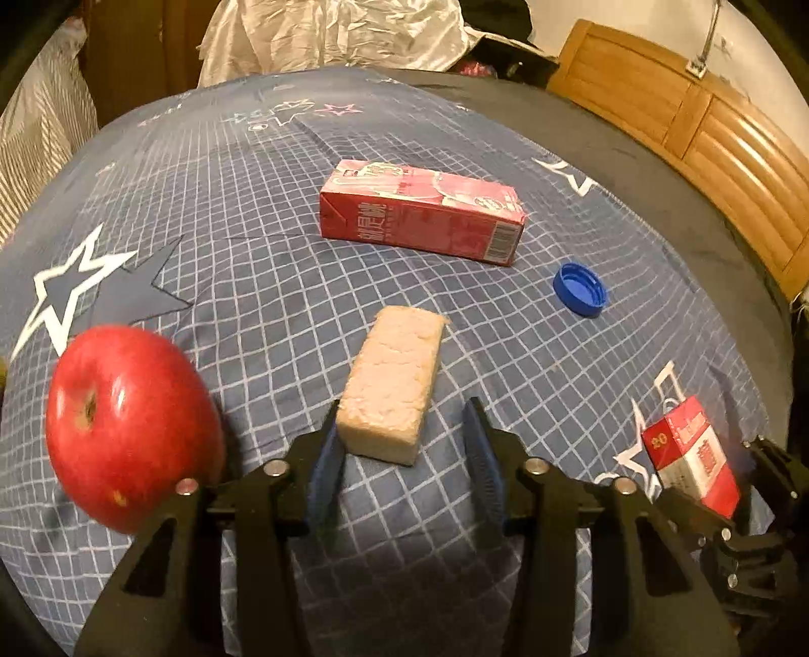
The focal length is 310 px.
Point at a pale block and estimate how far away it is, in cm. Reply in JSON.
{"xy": [392, 384], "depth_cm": 10.1}
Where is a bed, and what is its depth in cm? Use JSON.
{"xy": [213, 238], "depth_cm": 17.7}
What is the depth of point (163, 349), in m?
0.07
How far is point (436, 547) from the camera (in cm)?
9.7
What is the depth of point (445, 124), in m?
0.38
